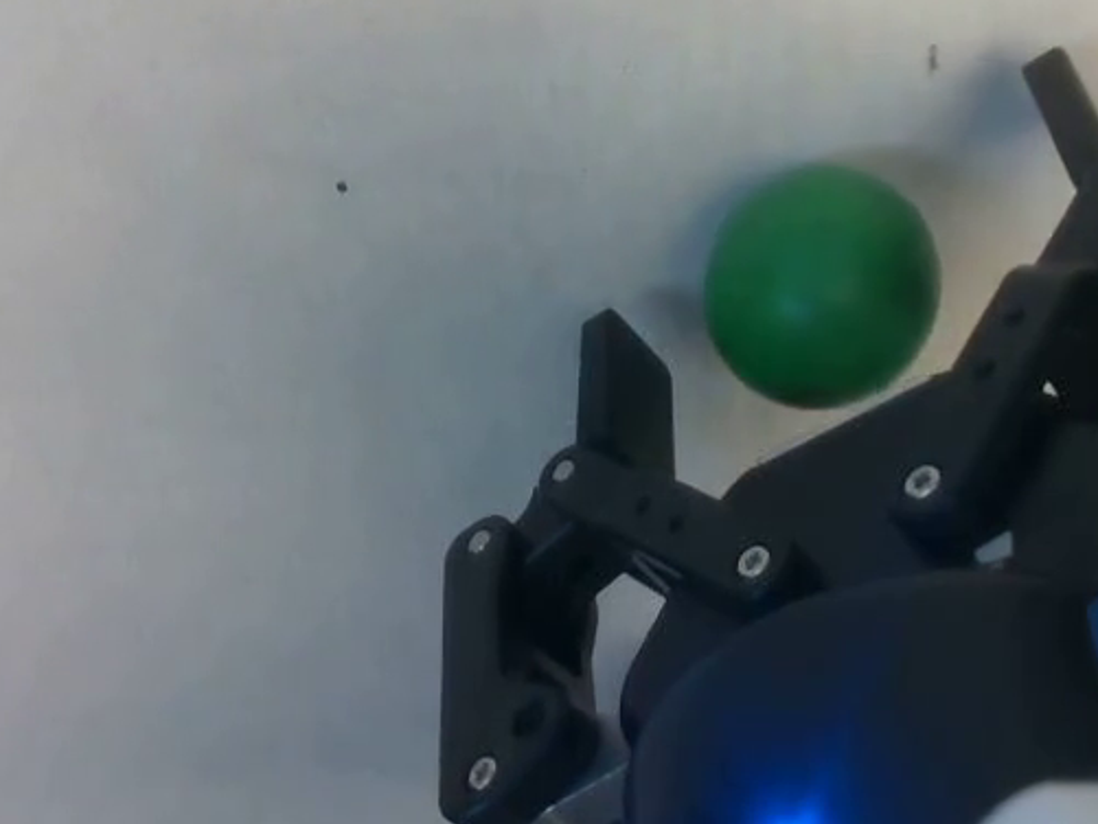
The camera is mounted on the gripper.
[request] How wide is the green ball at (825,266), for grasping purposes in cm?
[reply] ~4.1 cm.
